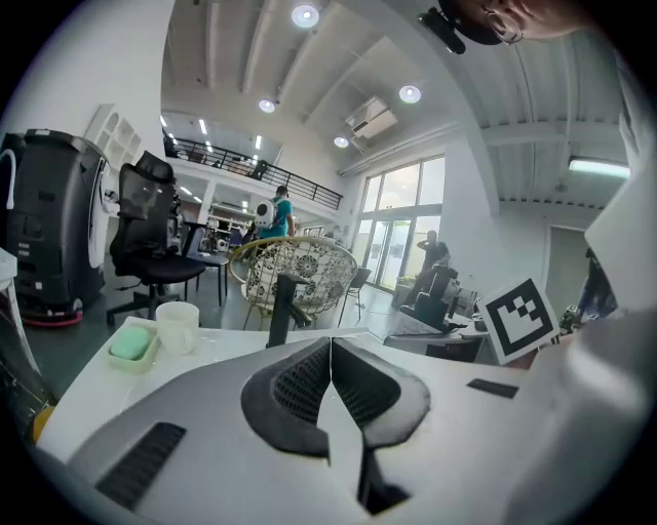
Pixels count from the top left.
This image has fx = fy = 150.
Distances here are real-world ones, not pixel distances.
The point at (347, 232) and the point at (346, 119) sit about 3.9 m from each other.
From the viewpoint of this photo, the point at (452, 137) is 2.8 m away.
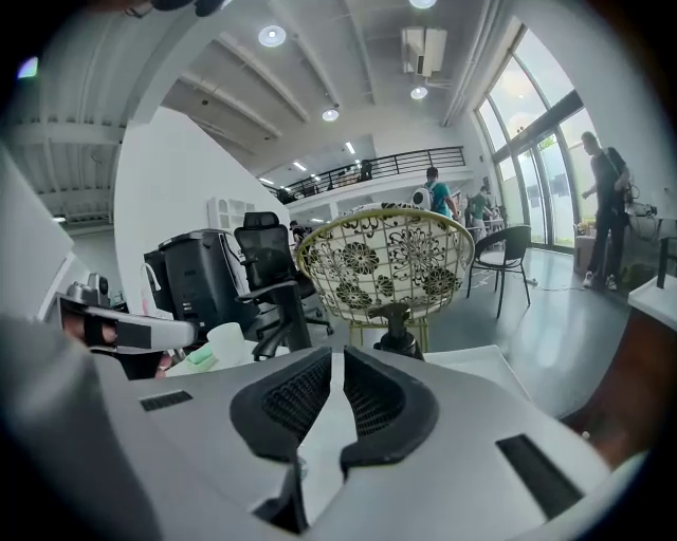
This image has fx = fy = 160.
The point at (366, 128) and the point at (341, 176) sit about 1.9 m from each other.
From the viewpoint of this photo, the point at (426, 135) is 3.9 m away.
